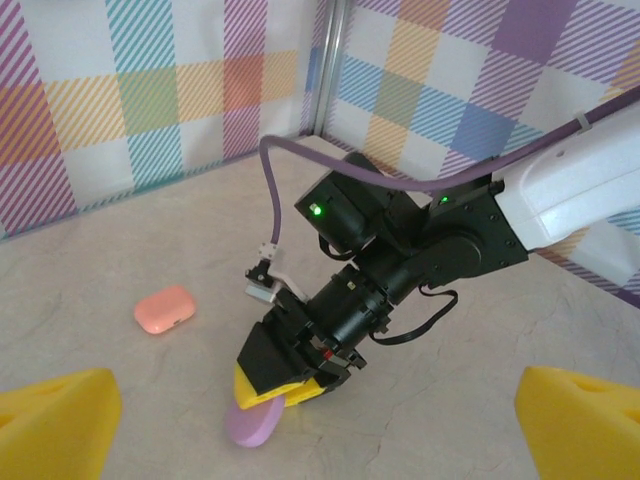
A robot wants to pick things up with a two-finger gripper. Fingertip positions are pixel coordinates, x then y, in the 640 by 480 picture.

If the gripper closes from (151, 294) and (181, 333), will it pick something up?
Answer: Yes

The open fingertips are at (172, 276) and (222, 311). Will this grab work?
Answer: No

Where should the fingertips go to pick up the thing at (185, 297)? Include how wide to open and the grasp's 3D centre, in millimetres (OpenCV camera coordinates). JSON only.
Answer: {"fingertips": [[164, 285], [183, 337]], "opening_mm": 79, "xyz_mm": [-154, 76, 430]}

